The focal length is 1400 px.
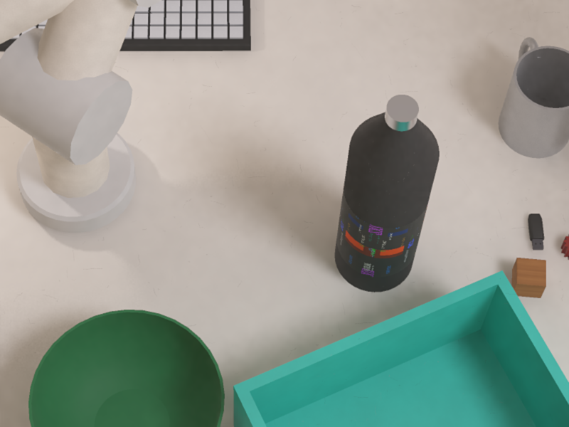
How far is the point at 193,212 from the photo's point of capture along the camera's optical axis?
62.44 inches

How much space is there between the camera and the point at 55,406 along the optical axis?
4.731ft

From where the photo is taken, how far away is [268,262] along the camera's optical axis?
1.559 m

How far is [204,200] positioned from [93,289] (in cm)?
16.3

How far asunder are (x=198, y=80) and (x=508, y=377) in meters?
0.506

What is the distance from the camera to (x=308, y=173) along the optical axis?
1.614m

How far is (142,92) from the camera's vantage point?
1659mm

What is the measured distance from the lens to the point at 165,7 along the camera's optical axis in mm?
1699

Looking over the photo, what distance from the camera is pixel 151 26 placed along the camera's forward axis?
1.682 meters

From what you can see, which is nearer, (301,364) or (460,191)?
(301,364)

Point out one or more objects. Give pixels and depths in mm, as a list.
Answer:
- bottle (385,196): 1352 mm
- mug (543,88): 1649 mm

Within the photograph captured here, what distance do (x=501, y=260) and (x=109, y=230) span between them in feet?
1.442

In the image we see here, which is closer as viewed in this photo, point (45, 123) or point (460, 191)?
point (45, 123)

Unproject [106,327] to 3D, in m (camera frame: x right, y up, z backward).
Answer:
(-0.185, -0.118, -1.455)

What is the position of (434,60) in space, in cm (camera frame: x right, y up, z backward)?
(18.0, 18.4, -169.1)

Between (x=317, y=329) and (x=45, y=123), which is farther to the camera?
(x=317, y=329)

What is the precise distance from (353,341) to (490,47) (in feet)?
1.604

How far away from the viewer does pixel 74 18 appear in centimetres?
136.2
